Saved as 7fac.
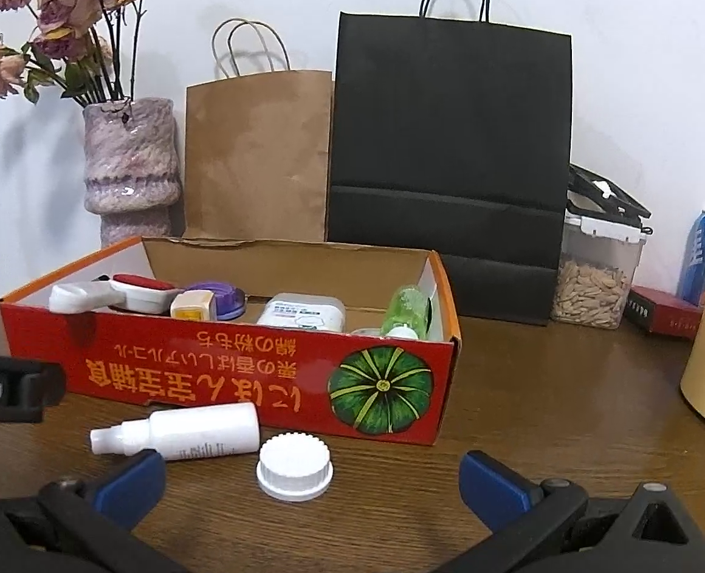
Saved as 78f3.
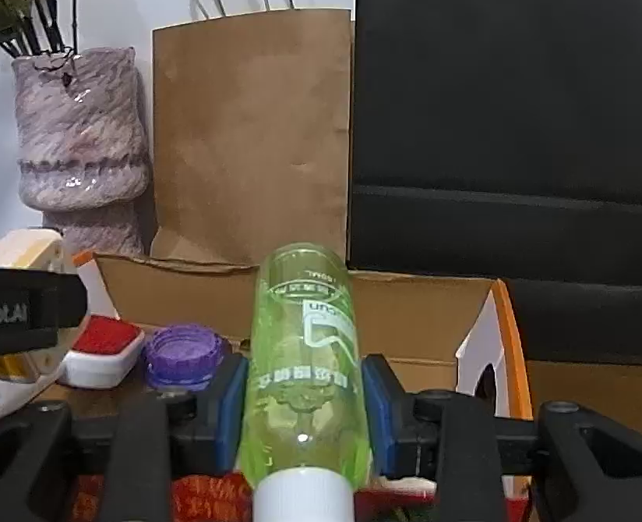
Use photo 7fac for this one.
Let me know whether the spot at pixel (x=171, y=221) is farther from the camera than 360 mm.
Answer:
yep
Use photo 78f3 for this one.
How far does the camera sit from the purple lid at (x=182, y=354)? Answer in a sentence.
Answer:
The distance from the camera to the purple lid at (x=182, y=354) is 386 mm.
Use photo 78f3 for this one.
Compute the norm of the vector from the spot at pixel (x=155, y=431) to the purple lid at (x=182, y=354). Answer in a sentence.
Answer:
A straight line from the spot at pixel (x=155, y=431) to the purple lid at (x=182, y=354) would be 313 mm long.
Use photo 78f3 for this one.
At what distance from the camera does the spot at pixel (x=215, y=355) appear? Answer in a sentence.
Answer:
The spot at pixel (x=215, y=355) has a depth from the camera of 392 mm.
